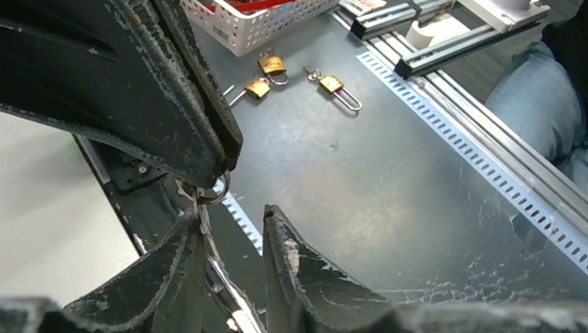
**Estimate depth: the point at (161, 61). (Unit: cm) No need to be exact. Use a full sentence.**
The distance between the lens and the point at (161, 61) is 10 centimeters.

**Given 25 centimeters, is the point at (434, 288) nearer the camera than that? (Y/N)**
N

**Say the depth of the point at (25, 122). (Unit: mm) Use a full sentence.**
The camera sees the point at (25, 122) at a depth of 554 millimeters.

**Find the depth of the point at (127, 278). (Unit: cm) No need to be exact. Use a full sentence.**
The distance between the lens and the point at (127, 278) is 9 centimeters.

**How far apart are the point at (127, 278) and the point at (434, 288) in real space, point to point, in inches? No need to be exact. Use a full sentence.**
In the real scene, the point at (127, 278) and the point at (434, 288) are separated by 21 inches, point to point.

